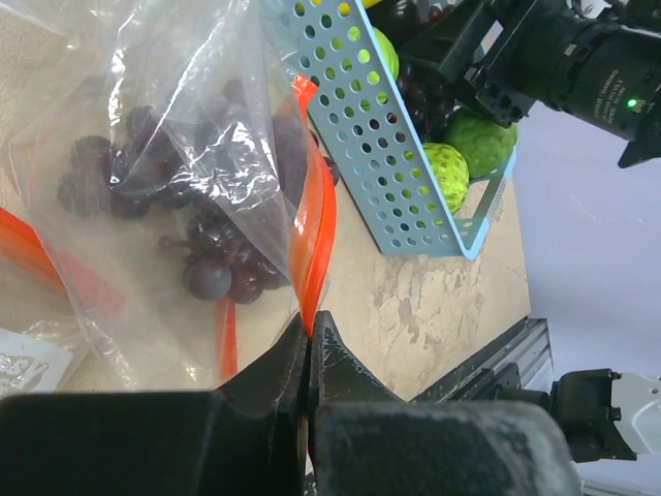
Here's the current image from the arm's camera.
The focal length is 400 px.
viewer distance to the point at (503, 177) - 41.0 centimetres.
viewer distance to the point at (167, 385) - 20.5 centimetres.
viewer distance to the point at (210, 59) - 17.2 centimetres.
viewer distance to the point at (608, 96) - 24.4 centimetres.
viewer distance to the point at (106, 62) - 18.7 centimetres.
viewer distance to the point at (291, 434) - 7.0 centimetres.
